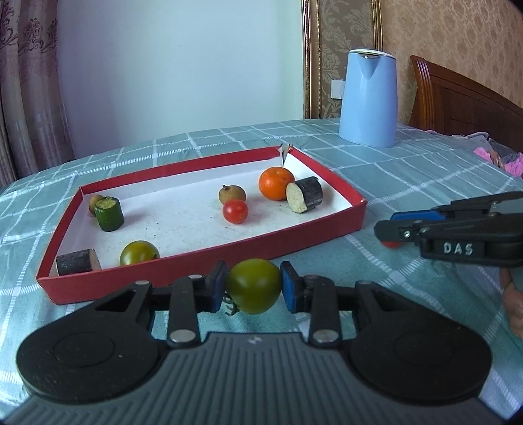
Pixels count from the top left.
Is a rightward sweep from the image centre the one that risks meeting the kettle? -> yes
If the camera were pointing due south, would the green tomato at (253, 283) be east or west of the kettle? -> east
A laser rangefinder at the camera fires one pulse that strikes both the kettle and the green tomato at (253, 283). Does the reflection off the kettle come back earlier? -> no
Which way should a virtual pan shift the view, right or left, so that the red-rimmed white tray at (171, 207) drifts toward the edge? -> right
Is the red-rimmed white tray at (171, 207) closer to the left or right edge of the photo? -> left
